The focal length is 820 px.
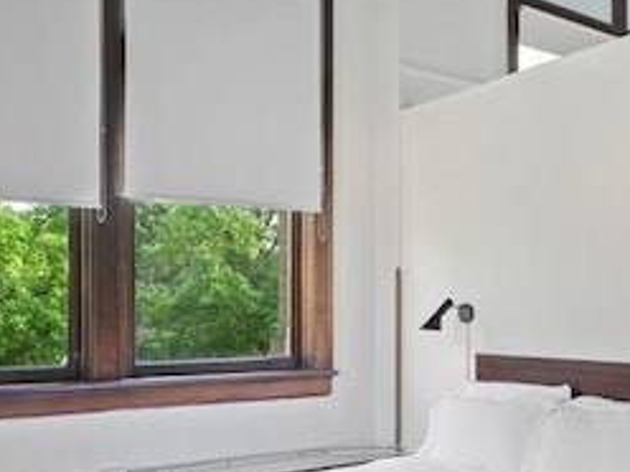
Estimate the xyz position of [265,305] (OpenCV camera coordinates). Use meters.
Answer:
(-0.27, 0.40, 4.55)

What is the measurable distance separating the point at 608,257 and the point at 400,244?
1508 millimetres

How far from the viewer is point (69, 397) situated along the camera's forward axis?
380cm

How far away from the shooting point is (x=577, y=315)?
3.68 metres

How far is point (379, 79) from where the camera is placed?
4.89 meters

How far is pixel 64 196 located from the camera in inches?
152

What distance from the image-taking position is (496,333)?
4116 mm

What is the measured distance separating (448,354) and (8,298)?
7.40 feet

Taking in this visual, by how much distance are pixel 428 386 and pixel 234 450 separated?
1.14 m

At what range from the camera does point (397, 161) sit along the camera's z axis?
4858 mm

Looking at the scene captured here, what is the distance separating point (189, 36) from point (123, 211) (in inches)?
37.6

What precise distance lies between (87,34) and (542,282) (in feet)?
8.02

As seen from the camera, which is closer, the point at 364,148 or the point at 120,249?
the point at 120,249

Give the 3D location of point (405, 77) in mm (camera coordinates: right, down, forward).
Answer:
(538, -920, 4875)

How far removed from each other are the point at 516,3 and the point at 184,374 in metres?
3.16

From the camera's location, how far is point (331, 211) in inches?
184

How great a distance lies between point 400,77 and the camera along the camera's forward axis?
4853 mm

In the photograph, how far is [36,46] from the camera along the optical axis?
383 centimetres

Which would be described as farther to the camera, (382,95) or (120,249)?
(382,95)

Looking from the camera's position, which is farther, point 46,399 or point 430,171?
point 430,171

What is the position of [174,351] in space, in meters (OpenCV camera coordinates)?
(-0.72, 0.60, 4.20)
